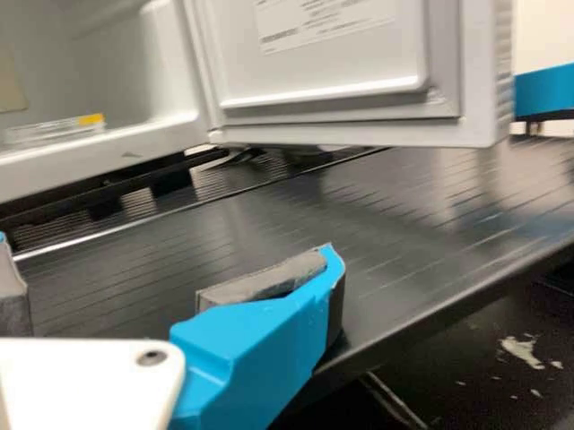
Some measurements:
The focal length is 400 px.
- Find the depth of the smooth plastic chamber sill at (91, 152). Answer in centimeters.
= 39.9
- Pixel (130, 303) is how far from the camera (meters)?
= 0.223
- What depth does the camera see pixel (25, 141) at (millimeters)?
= 389
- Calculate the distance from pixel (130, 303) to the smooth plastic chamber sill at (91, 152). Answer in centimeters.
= 23.2
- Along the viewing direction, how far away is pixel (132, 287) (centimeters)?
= 24.1
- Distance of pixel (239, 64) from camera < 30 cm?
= no
